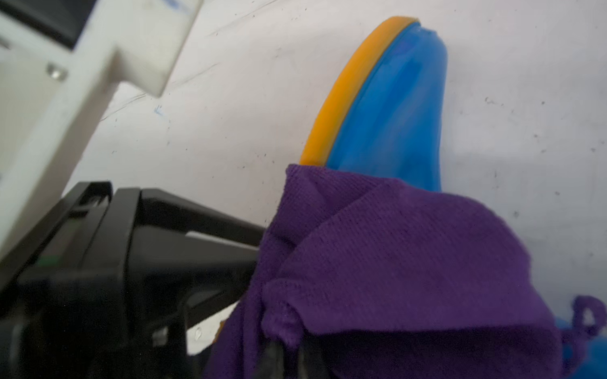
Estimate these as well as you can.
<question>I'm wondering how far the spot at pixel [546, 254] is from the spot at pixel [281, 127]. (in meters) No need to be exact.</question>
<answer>Best guess: 0.19 meters.</answer>
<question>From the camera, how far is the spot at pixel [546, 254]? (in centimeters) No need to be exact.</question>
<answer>Depth: 14 centimeters.</answer>
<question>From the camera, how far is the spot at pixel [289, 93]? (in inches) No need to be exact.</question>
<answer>10 inches from the camera.</answer>
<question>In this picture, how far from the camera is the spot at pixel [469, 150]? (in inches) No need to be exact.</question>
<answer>Somewhere near 7 inches.</answer>
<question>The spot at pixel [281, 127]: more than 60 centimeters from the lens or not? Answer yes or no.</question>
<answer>No</answer>
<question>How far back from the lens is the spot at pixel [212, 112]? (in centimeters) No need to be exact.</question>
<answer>Close to 27 centimeters.</answer>
